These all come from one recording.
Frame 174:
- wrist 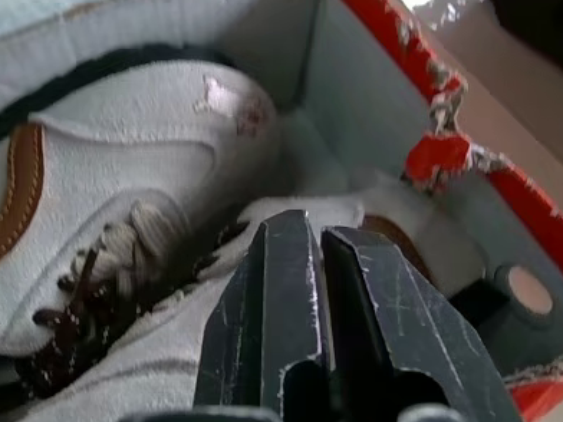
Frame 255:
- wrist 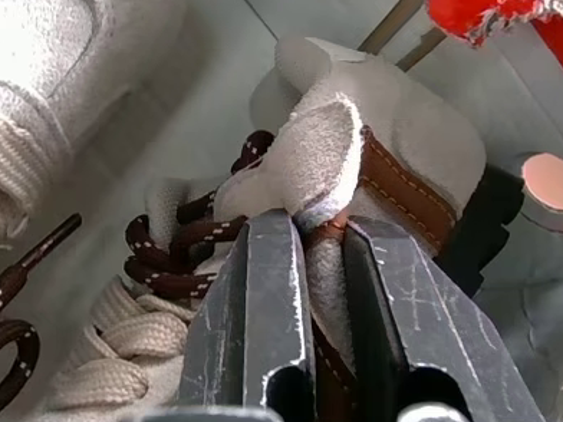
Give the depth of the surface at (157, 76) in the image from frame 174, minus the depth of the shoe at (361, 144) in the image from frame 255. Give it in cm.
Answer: 5.8cm.
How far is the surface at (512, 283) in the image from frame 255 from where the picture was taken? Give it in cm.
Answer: 14.4cm.
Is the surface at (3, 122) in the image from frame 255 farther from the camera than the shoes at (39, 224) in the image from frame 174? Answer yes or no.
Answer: No.
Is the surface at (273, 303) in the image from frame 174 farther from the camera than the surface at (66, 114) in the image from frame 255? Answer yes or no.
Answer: No.
